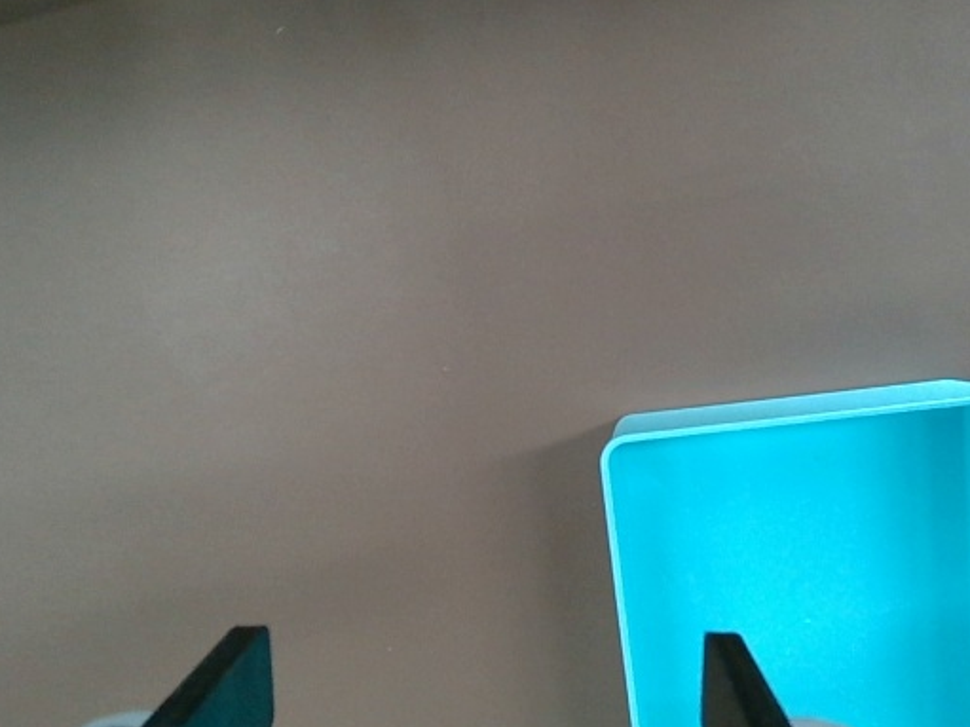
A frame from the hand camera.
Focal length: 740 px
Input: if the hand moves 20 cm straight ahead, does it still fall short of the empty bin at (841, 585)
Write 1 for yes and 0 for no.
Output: 1
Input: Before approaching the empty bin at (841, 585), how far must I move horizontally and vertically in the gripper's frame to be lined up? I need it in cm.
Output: 20.8 cm right, then 10.9 cm down
